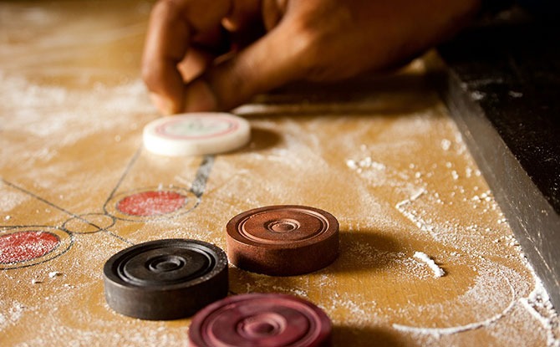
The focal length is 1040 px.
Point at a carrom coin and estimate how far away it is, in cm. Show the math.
Position in the image: (165, 278)
Opposite edges: (104, 287), (226, 270)
Size in pixels = √((226 − 104)² + (287 − 270)²) = 123 px
Actual size ≈ 3.1 cm
Depth = focal length × actual size / size in pixels = 1040 × 3.1 / 123 = 26.2 cm
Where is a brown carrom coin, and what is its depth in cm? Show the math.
Position in the image: (282, 240)
Opposite edges: (226, 242), (338, 238)
Size in pixels = √((338 − 226)² + (242 − 238)²) = 112 px
Actual size ≈ 3.1 cm
Depth = focal length × actual size / size in pixels = 1040 × 3.1 / 112 = 28.8 cm
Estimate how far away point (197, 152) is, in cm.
38.5
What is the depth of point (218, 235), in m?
0.310
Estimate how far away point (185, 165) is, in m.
0.376
